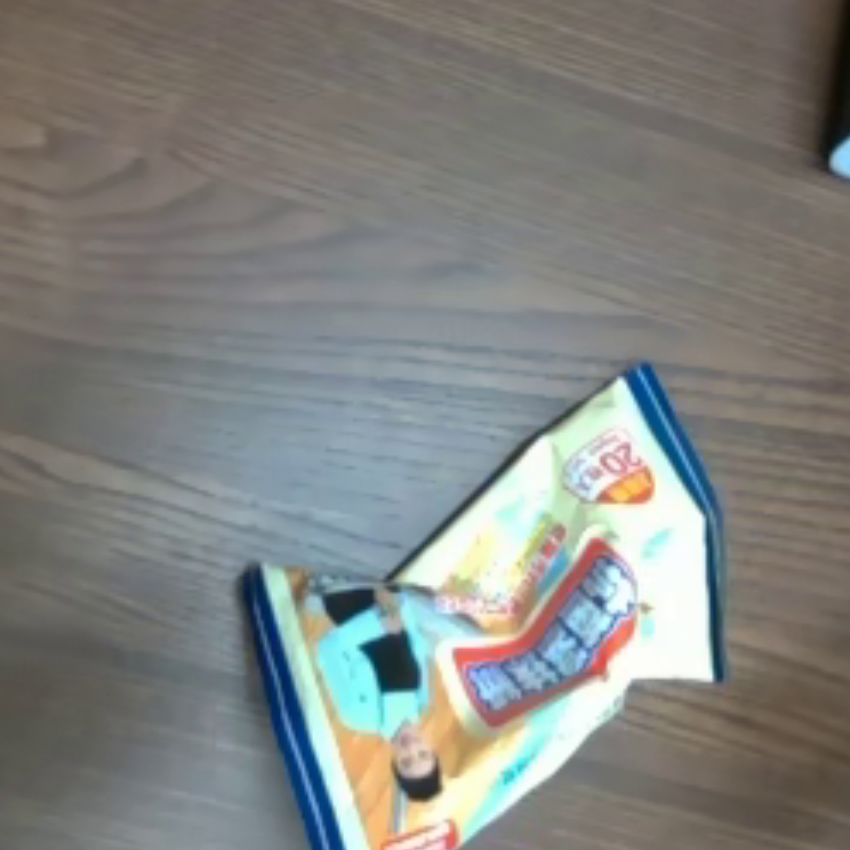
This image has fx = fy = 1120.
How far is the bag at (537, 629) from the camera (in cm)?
44.6
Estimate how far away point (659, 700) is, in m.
0.481
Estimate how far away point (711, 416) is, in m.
0.489
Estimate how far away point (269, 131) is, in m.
0.460
